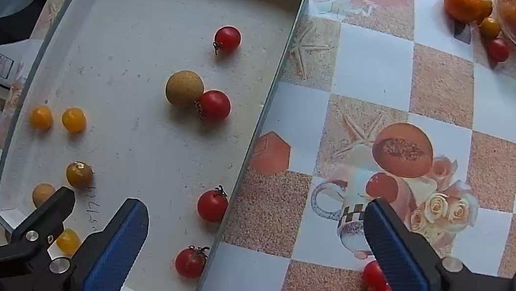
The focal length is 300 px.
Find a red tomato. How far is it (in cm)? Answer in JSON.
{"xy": [190, 261], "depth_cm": 18.7}
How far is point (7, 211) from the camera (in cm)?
20.7
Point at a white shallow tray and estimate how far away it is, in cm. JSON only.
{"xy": [146, 9], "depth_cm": 24.6}
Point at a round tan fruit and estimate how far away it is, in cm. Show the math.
Pixel: (184, 86)
Opposite edges: (171, 103), (196, 73)
Size in pixels = sqrt((196 - 171)^2 + (103 - 73)^2) = 39 px
Real size ≈ 2.8 cm
Depth = focal length * real size / size in pixels = 300 * 2.8 / 39 = 21.5 cm
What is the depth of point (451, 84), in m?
0.216
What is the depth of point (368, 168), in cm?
20.9
